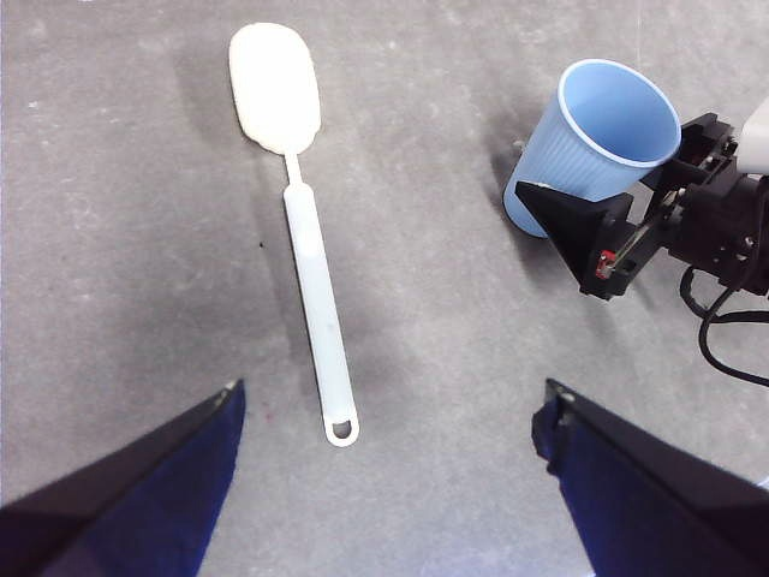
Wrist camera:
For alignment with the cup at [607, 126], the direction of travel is right.
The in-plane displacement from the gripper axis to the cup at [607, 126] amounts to 15 centimeters to the right and 4 centimeters up.
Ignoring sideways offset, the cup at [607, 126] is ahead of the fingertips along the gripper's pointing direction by 28 centimeters.
